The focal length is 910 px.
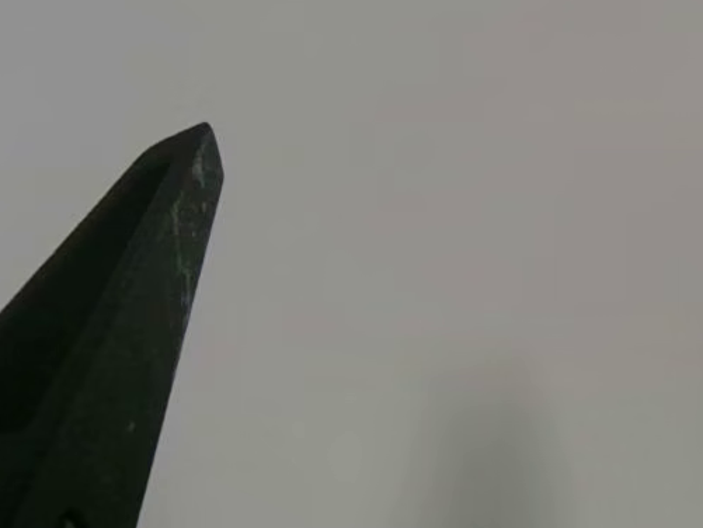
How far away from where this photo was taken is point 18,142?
0.322 meters

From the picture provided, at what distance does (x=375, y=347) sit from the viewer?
0.250 m

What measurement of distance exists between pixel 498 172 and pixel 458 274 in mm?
39

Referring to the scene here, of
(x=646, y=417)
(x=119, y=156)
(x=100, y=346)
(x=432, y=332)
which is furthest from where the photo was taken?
(x=119, y=156)

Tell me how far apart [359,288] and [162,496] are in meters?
0.074

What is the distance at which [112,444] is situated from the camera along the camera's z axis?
0.091 meters

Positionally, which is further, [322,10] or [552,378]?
[322,10]

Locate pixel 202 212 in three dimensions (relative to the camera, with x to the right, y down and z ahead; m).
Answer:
(-0.019, -0.007, 0.121)

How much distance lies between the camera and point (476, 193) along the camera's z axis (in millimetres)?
274

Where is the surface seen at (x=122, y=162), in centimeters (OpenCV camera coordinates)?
(-7.3, -3.4, 30.7)

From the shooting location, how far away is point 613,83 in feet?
0.950

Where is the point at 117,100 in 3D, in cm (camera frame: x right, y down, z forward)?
(-8.0, -5.8, 32.6)

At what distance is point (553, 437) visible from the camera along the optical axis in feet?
0.743

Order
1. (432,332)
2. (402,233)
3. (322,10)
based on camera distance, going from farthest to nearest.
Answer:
(322,10) → (402,233) → (432,332)

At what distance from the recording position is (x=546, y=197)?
26.8 centimetres

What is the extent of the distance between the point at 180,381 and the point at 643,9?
7.84 inches

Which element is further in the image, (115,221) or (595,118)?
(595,118)

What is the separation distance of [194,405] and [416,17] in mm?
159

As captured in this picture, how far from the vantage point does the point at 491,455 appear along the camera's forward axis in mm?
227

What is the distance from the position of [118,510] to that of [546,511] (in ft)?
0.478

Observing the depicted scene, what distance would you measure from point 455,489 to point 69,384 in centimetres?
15.5

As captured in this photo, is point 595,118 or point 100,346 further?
point 595,118

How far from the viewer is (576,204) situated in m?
0.264
